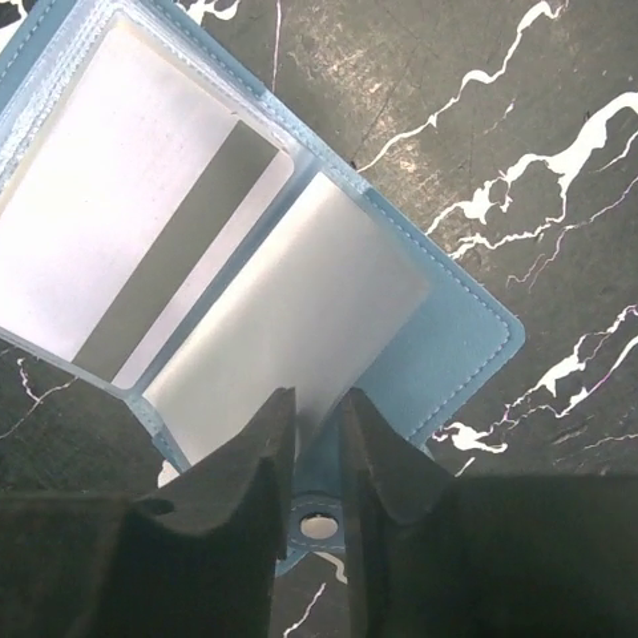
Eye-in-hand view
[request] Find: distance between gripper tips and the light steel-blue folding card holder at column 451, row 339.
[reply] approx. 4.2 cm
